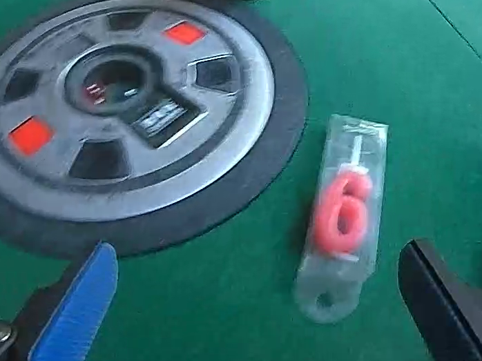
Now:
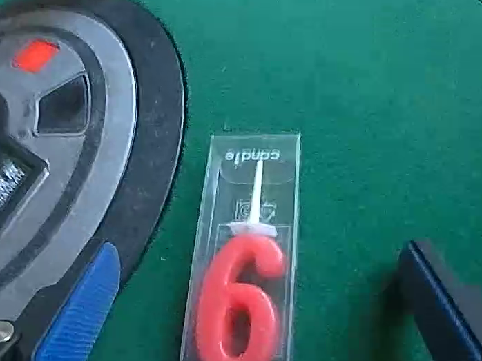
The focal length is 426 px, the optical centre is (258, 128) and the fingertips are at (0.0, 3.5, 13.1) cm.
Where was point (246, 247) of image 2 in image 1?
[352, 178]
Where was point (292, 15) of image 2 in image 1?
[373, 59]
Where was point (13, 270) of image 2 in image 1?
[170, 171]
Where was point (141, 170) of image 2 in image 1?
[277, 127]
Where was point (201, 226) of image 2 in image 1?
[326, 161]
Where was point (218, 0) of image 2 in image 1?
[323, 35]
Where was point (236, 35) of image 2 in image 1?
[338, 62]
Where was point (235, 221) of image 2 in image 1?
[347, 164]
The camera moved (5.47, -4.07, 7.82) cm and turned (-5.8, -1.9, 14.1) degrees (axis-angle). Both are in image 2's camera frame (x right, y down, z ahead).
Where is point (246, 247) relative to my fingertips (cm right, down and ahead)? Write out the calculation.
Match in image 1: (352, 178)
Lens distortion: small
With the camera's turn undone = (352, 178) rotated by (5.8, 1.9, -14.1) degrees = (371, 109)
Disparity in y = 109 − 247 = -138 px
Pixels from centre = 109 − 128 = -19 px
Depth = (focal length × move down − pixels from centre × move ahead) ÷ disparity = (426 × (-4.07) − (-19) × 7.82) ÷ (-138) = (-1733.82 − (-148.58)) ÷ (-138) = -1585.24 ÷ (-138) = 11.5 cm
Right of the camera = (x − centre x) × depth ÷ focal length = (246 − 258) × 11.5 ÷ 426 = -0.3 cm
Down from the camera = (y − centre y) × depth ÷ focal length = (247 − 128) × 11.5 ÷ 426 = 3.2 cm
Offset = (right, down, depth) − fingertips = (-0.3, 3.2, 11.5) − (0.0, 3.5, 13.1) = (-0.3, -0.3, -1.6) cm
Is that point where the fingertips would close? yes
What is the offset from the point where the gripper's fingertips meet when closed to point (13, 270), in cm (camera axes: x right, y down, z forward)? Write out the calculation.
Match in image 1: (170, 171)
Lens distortion: too large to triangulate
Depth ≈ 12.5 cm
Right of the camera ≈ -8.6 cm
Down from the camera ≈ 5.0 cm
Offset = (right, down, depth) − fingertips = (-8.6, 5.0, 12.5) − (0.0, 3.5, 13.1) = (-8.6, 1.5, -0.6) cm
Is that point where the fingertips would close? no
